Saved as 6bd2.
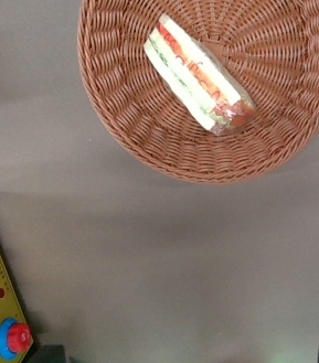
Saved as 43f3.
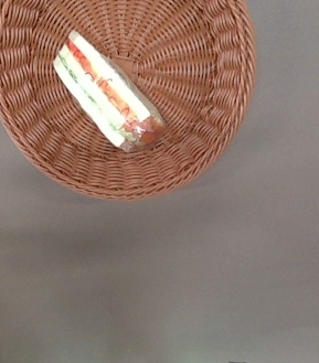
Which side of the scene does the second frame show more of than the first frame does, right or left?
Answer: right
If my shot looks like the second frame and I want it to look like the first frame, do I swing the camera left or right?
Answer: left
